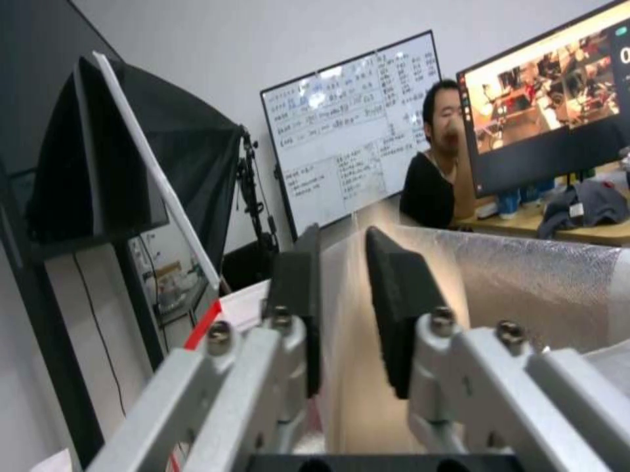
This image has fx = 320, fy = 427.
**What's the front-to-back distance from the lit monitor at (551, 92) to the whiteboard at (348, 132), relative to the camera?**
Approximately 4.6 feet

**Is the camera closer to the point at (586, 147) than to the point at (377, 179)? True or false?**
True

**At what distance from the camera does the point at (199, 80) appear?**
Approximately 7.7 feet

**Please report the distance between the lens and the point at (373, 80).**
Approximately 8.1 feet

